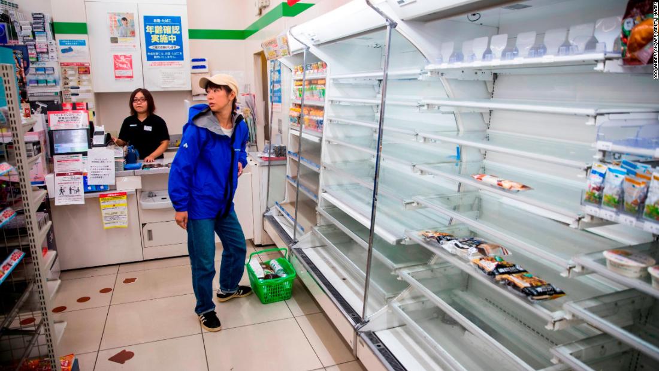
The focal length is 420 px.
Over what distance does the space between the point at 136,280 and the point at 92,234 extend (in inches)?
27.2

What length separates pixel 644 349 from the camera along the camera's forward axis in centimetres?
123

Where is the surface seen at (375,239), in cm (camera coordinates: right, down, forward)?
(31, 36, 282)

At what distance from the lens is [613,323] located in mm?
1510

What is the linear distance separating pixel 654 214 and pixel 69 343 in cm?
355

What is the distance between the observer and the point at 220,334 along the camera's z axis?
3.18 m

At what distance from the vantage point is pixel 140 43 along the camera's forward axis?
5992mm

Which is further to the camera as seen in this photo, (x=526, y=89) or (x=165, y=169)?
(x=165, y=169)

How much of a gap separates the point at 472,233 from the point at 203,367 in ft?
6.49

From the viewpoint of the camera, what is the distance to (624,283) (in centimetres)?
131

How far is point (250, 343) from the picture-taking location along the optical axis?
3.08 m

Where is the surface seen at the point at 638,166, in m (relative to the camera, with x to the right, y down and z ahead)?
(1.00, -0.06, 1.34)

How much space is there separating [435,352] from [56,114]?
3.68m

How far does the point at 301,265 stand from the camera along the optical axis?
3.68 metres

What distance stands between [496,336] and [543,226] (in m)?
0.63

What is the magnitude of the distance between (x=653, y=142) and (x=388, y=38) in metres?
1.46

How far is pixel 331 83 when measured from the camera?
3.59 m

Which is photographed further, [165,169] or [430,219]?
[165,169]

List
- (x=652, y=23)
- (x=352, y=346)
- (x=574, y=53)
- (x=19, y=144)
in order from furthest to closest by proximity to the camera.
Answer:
1. (x=352, y=346)
2. (x=19, y=144)
3. (x=574, y=53)
4. (x=652, y=23)

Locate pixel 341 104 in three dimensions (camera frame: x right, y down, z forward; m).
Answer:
(0.11, -0.72, 3.70)

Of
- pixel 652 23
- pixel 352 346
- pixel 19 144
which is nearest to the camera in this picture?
pixel 652 23

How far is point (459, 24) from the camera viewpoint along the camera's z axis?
2363 millimetres

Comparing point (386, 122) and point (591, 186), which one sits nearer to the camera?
point (591, 186)
